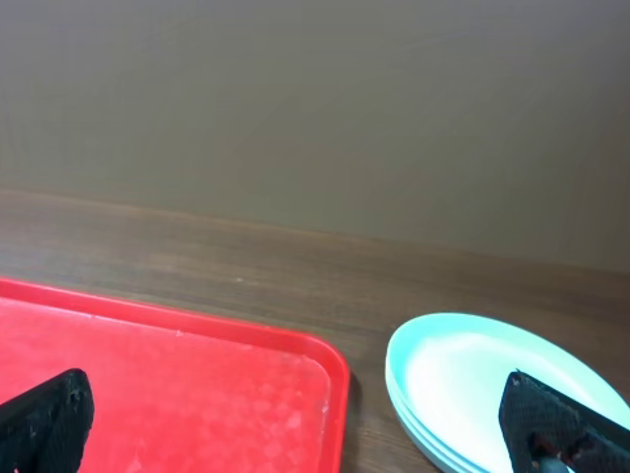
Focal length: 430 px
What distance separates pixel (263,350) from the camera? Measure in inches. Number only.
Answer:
15.1
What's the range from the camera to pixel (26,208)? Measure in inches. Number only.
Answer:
24.5
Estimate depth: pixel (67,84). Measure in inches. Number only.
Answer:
23.8
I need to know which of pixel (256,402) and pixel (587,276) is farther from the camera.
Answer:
pixel (587,276)
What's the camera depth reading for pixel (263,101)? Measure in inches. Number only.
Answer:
22.6
